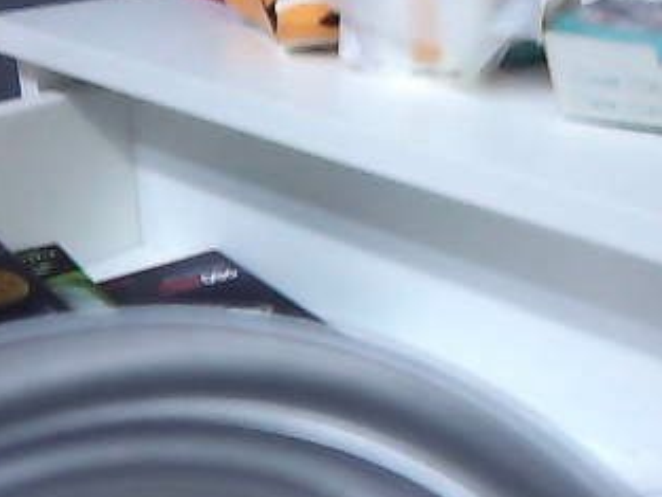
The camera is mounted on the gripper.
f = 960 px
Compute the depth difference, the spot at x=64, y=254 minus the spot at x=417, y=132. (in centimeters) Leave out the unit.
9.9
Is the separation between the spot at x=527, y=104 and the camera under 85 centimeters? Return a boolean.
True
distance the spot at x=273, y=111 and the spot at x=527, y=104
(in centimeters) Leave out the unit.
12.2
